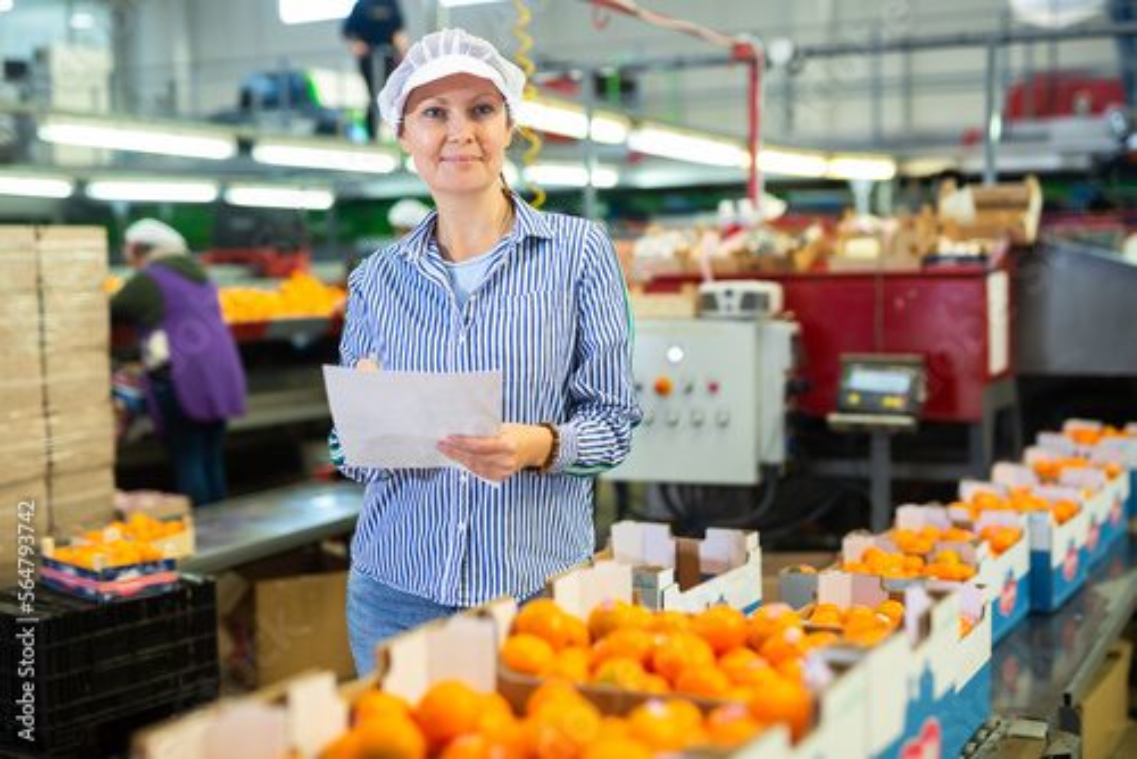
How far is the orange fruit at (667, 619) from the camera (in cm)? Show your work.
Edges: (651, 620), (690, 624)
Actual size ≈ 5.3 cm
Size in pixels = √((690 − 651)² + (624 − 620)²) = 39 px
Focal length ≈ 1240 px
Depth = focal length × actual size ÷ size in pixels = 1240 × 5.3 ÷ 39 = 168.5 cm
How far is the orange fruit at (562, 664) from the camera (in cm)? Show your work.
Edges: (540, 674), (590, 674)
Actual size ≈ 6.1 cm
Size in pixels = 590 − 540 = 50 px
Depth = focal length × actual size ÷ size in pixels = 1240 × 6.1 ÷ 50 = 151.3 cm
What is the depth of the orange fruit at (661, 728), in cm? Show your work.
Edges: (628, 722), (702, 722)
Actual size ≈ 7.4 cm
Size in pixels = 702 − 628 = 74 px
Depth = focal length × actual size ÷ size in pixels = 1240 × 7.4 ÷ 74 = 124.0 cm
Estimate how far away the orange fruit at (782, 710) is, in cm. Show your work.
Edges: (755, 689), (810, 720)
Actual size ≈ 6.8 cm
Size in pixels = √((810 − 755)² + (720 − 689)²) = 63 px
Depth = focal length × actual size ÷ size in pixels = 1240 × 6.8 ÷ 63 = 133.8 cm
